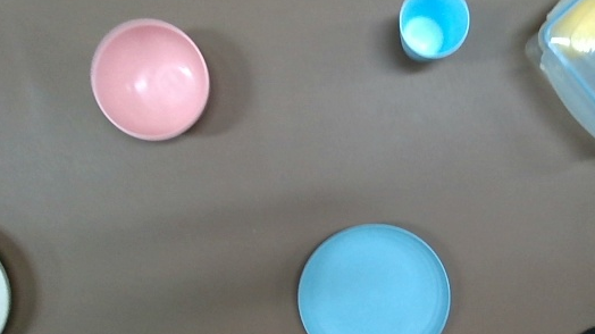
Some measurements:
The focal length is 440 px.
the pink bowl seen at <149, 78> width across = 13.3cm
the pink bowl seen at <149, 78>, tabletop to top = 3.9cm
